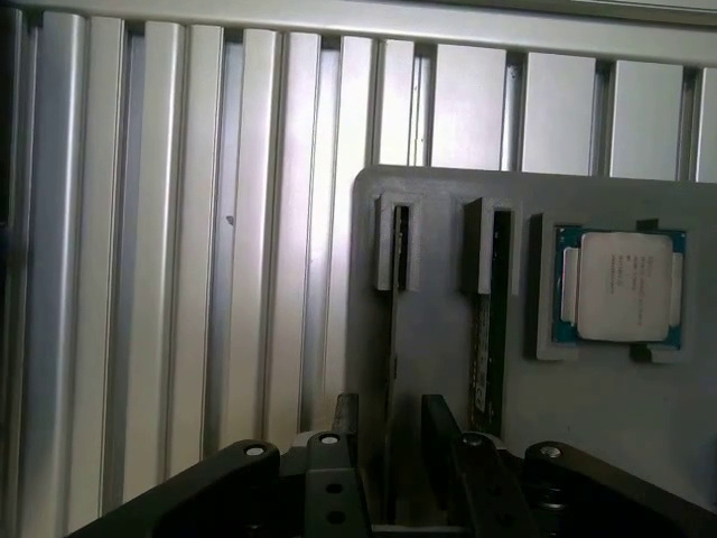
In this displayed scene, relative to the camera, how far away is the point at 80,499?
0.182m

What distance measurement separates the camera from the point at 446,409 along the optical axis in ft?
0.444

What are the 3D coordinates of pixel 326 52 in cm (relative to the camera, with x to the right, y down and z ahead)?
(-1.3, -9.5, 18.8)

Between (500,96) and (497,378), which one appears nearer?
(497,378)

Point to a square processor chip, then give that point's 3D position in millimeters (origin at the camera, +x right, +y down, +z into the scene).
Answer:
(622, 285), at (103, 4, 170)

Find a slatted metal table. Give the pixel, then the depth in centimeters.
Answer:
[168,280], 18.5 centimeters

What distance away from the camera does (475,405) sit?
176mm

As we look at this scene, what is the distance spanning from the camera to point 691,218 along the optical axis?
18.4 cm

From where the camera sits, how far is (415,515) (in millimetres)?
178

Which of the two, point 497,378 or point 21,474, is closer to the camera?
point 497,378

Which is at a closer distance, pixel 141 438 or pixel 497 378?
pixel 497 378

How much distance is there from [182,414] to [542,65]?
0.215m

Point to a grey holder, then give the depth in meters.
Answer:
(627, 427), 0.185 meters

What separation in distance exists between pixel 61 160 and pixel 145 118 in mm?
39

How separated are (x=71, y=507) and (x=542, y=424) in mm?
200

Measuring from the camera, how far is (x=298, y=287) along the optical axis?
0.187m

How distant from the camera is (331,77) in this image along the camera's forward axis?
7.42 inches

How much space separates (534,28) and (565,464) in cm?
17.9

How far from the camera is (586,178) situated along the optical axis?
0.184 metres

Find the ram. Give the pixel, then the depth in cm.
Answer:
(392, 324), 16.6 cm

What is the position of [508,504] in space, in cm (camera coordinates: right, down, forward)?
(2.7, 4.2, 7.9)
